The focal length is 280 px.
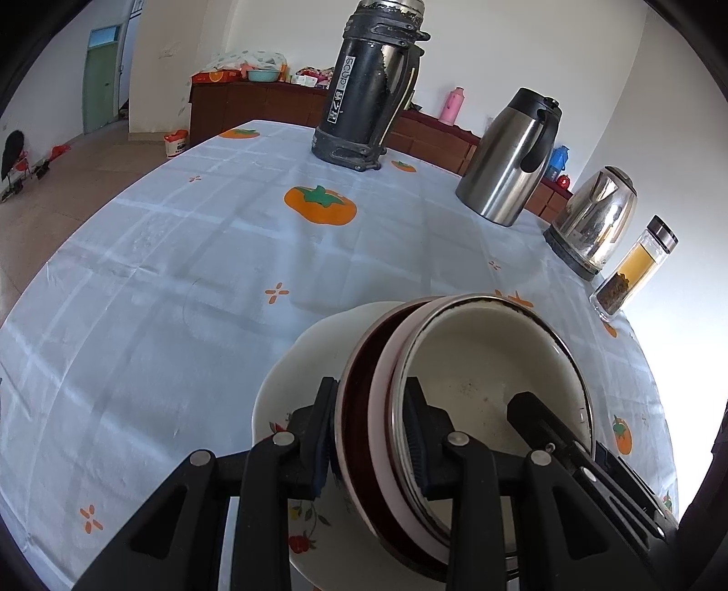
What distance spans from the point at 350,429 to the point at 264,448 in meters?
0.027

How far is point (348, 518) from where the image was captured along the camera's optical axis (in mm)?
100

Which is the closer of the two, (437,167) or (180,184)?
(180,184)

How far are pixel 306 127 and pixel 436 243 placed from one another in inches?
18.48

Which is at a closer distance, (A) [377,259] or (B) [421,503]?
(B) [421,503]

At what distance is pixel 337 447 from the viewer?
0.251 ft

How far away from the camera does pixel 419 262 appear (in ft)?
0.949

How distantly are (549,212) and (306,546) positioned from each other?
2588 mm

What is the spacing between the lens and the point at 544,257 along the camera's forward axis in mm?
432

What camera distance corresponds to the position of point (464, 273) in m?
0.303

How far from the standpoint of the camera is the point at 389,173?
0.451 meters

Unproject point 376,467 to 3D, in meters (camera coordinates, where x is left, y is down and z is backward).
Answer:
(-0.003, 0.043, -0.070)

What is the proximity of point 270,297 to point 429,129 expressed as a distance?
2061 mm

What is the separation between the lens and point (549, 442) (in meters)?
0.093

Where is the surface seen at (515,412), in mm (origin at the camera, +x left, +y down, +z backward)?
(-75, 51, -122)

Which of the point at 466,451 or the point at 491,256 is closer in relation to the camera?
the point at 466,451

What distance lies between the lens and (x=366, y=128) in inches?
14.56

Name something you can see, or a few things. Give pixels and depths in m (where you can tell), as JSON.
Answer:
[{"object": "steel carafe", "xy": [510, 159], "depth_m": 0.368}, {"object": "kettle", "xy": [592, 223], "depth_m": 0.413}, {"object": "glass tea bottle", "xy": [633, 268]}, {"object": "dark thermos", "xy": [369, 87], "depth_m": 0.318}]
